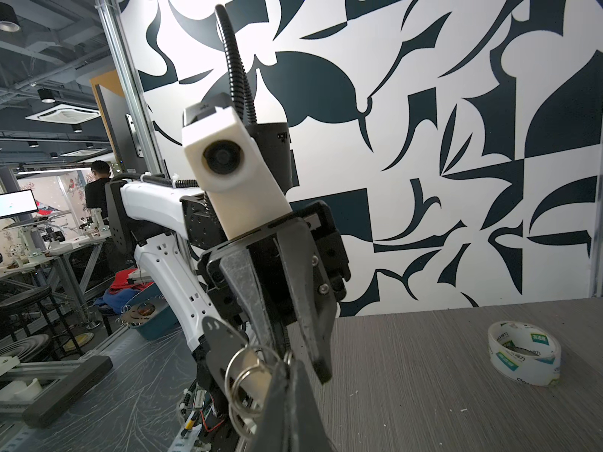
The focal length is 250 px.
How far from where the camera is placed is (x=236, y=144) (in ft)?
0.453

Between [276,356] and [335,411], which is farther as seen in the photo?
[335,411]

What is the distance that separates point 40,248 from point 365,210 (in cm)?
347.1

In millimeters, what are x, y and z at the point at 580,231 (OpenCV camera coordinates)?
(609, 12, 589)

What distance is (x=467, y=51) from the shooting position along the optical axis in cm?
53.8

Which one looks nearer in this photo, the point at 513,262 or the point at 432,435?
the point at 432,435

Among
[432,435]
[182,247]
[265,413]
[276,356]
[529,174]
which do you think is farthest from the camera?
[529,174]

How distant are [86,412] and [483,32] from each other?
1089mm

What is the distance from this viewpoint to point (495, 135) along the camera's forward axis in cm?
56.9

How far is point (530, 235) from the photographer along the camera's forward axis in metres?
0.608

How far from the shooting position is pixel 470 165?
592 mm

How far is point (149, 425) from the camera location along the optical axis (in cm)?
45.2

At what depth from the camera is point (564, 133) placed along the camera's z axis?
54.9 centimetres

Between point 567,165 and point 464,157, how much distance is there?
0.632 ft

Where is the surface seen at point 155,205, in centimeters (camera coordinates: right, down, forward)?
(-23.5, -3.0, 39.4)

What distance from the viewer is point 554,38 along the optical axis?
20.19 inches

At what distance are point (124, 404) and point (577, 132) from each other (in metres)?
1.066

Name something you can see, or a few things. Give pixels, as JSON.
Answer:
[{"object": "clear tape roll", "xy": [523, 353]}, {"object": "keyring", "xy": [248, 382]}]
